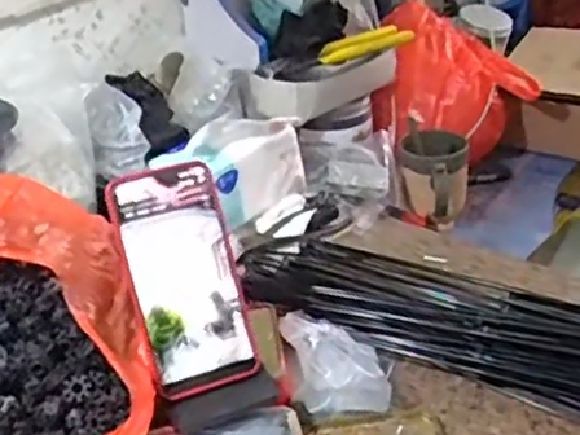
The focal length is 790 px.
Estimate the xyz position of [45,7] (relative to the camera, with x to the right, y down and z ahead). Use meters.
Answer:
(-0.270, -0.233, 0.884)

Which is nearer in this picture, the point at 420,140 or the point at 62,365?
the point at 62,365

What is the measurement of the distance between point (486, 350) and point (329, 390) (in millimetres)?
139

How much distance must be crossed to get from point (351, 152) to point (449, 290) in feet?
0.869

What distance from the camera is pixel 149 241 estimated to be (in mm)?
577

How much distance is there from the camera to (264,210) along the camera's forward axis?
87.7 cm

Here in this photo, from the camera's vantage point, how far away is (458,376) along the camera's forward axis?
65.6 cm

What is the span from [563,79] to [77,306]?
2.850 feet

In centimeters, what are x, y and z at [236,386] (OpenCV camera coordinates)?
(-4.0, 12.6, 58.9)

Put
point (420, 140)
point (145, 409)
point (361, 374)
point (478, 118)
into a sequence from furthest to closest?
point (478, 118) > point (420, 140) > point (361, 374) > point (145, 409)

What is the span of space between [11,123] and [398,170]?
0.436 m

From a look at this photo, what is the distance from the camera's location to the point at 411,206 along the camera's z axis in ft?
3.068

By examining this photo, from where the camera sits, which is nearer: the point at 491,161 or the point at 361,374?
the point at 361,374

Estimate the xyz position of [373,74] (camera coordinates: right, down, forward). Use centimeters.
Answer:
(10.5, -17.9, 98.6)

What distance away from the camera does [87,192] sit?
0.811 meters

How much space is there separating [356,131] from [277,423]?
0.462m

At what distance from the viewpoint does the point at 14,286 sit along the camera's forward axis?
0.603 m

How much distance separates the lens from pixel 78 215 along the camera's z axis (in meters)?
0.618

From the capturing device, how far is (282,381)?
2.027 ft

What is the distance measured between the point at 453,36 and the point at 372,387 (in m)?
0.589

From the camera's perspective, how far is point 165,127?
921 mm

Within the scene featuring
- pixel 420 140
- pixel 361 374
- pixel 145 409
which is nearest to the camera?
pixel 145 409

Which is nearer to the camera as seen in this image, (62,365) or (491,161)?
(62,365)
